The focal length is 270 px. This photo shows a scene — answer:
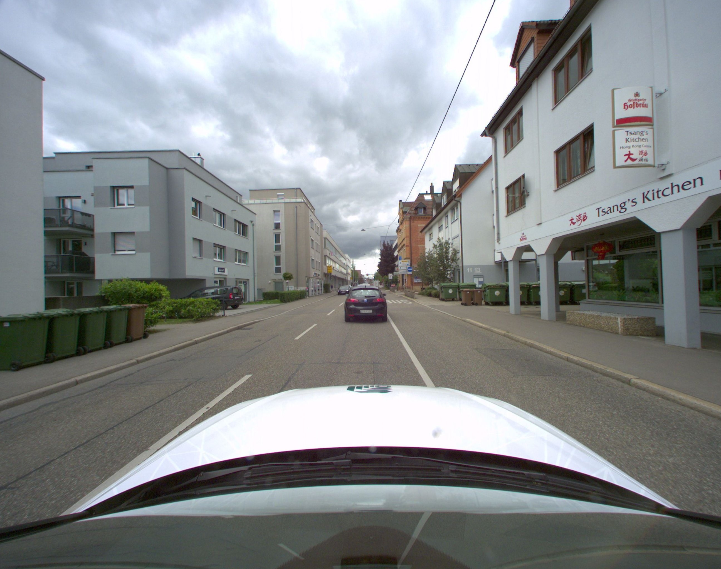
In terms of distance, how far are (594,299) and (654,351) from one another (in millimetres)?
6706

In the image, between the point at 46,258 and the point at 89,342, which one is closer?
the point at 89,342

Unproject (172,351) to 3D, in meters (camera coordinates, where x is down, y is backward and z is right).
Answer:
(1.75, -6.98, -5.00)

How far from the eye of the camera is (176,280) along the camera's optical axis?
19974 millimetres

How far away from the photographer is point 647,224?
6.15 m

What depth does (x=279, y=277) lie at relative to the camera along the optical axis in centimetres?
3343

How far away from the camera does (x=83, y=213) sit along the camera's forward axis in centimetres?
1702

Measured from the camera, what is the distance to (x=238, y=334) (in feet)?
30.0

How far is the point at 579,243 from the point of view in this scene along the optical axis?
11800 millimetres

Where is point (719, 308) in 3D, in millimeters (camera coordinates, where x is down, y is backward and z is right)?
(664, -7000, 9180)

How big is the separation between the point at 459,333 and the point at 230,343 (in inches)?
262

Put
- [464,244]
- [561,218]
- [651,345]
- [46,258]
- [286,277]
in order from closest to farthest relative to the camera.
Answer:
[651,345] < [561,218] < [46,258] < [464,244] < [286,277]

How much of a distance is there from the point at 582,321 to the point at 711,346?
2728 millimetres

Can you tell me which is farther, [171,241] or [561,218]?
[171,241]

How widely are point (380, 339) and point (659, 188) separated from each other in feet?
23.4

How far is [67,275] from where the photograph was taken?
16208 mm

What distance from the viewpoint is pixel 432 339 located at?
23.8 ft

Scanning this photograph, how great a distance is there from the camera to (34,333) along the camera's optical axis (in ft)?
17.6

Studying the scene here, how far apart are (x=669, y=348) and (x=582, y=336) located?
1.61 meters

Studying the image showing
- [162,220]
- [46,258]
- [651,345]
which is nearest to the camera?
[651,345]

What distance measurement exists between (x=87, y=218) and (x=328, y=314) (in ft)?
57.8

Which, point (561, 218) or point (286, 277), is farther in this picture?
point (286, 277)

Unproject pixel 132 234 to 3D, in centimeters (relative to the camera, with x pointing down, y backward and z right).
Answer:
(-293, -1643, -1420)
